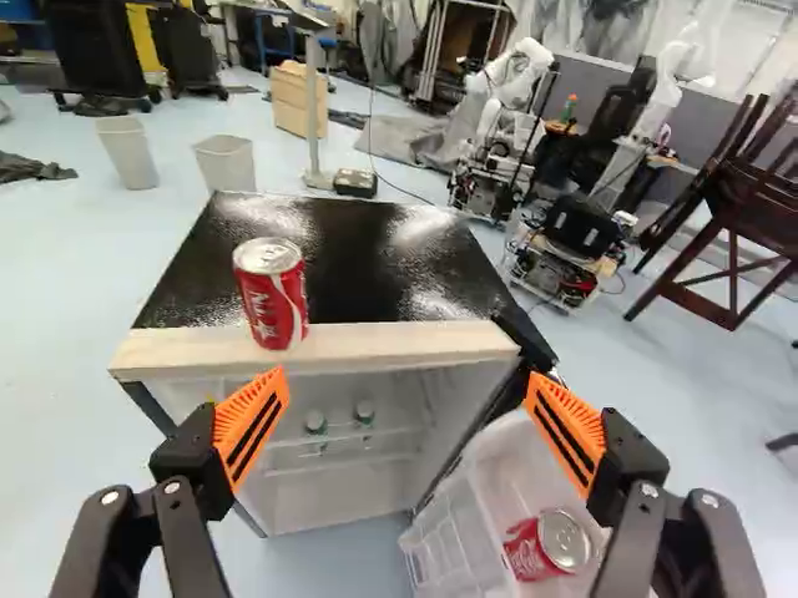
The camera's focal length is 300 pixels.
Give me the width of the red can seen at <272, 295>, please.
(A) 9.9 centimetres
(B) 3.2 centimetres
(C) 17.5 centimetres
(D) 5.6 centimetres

D

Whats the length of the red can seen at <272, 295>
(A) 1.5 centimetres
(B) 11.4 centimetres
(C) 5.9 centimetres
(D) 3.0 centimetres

B

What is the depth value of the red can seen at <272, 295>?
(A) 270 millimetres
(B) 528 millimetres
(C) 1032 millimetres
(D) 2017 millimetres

A

